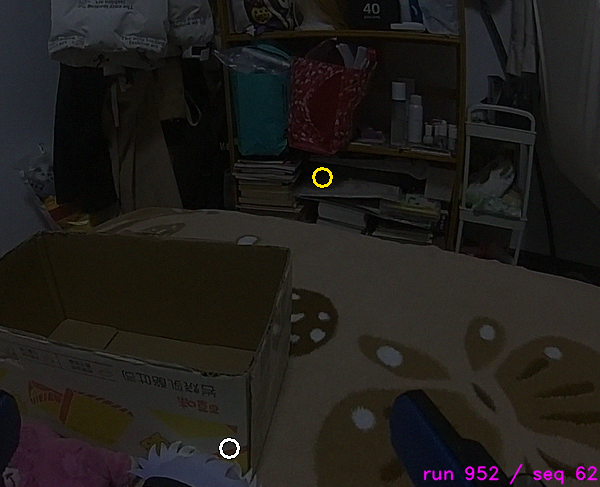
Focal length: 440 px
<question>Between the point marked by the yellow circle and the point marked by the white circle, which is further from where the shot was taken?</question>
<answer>The point marked by the yellow circle</answer>
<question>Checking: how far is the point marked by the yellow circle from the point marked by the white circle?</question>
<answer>Around 1133 mm</answer>
